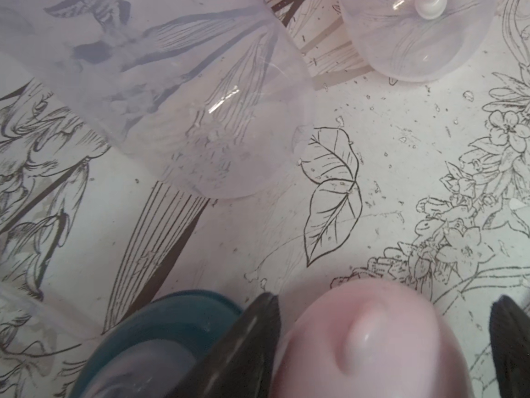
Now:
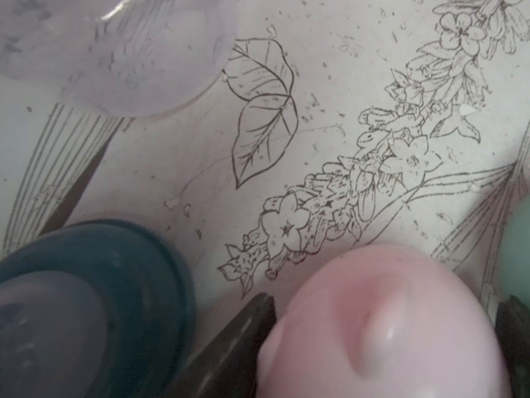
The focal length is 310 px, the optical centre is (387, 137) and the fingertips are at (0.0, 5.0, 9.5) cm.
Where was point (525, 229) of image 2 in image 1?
out of view
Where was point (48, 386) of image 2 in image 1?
out of view
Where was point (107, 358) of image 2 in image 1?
out of view
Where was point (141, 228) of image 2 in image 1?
[228, 301]
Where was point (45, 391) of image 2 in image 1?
out of view
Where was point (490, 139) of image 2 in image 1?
out of view
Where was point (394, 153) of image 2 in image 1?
[449, 242]
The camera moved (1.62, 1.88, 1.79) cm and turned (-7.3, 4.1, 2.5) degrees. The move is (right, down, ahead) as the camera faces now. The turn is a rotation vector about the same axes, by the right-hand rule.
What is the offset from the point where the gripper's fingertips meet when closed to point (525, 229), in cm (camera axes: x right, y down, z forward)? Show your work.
Same point in image 1: out of view, so can't triangulate
Estimated depth: about 10.3 cm
Right of the camera: about 4.6 cm
Down from the camera: about 2.9 cm
Offset = (right, down, depth) - fingertips = (4.6, 2.9, 10.3) - (0.0, 5.0, 9.5) = (4.6, -2.1, 0.8) cm
Between the fingers? no
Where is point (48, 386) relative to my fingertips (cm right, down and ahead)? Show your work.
Same point in image 1: out of view, so can't triangulate
Estimated depth: about 8.0 cm
Right of the camera: about -8.8 cm
Down from the camera: about 6.1 cm
Offset = (right, down, depth) - fingertips = (-8.8, 6.1, 8.0) - (0.0, 5.0, 9.5) = (-8.8, 1.1, -1.5) cm
Between the fingers? no
